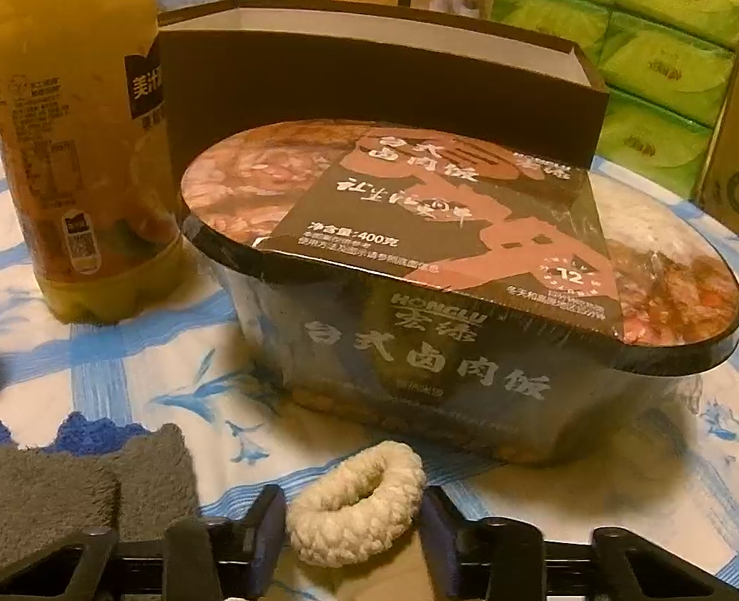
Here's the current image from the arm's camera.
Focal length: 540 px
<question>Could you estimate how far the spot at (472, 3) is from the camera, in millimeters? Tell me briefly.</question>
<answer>Looks like 560 mm.</answer>
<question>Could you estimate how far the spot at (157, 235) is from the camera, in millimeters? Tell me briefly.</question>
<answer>Looks like 251 mm.</answer>
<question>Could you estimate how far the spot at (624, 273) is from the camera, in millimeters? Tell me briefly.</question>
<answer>Looks like 155 mm.</answer>
